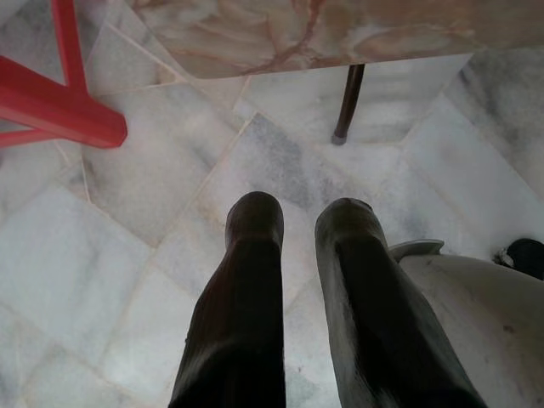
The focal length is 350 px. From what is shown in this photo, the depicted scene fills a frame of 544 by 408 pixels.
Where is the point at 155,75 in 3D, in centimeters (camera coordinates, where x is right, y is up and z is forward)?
(-22.9, 25.0, 65.8)

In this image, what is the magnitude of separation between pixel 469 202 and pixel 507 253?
111mm

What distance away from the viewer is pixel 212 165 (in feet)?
2.148

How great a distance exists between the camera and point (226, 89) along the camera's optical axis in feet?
2.114

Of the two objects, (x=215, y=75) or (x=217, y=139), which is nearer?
(x=215, y=75)

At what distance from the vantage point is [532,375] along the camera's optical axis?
0.119m

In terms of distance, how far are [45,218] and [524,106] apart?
945mm

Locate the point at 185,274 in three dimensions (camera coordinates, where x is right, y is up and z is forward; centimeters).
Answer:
(-17.3, -14.0, 66.9)

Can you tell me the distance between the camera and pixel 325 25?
287 mm

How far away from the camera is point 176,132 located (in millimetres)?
660

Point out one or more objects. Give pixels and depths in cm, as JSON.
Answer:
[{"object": "marble tile floor", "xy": [128, 256], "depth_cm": 68.1}]

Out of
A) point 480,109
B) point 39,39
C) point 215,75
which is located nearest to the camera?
point 215,75

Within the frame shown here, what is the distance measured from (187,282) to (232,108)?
1.146 ft

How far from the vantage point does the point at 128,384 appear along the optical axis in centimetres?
69.3

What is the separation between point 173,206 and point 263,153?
203 mm

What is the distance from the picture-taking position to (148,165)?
2.196ft

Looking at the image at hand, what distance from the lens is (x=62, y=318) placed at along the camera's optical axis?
703 millimetres

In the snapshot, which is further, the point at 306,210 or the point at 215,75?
the point at 306,210
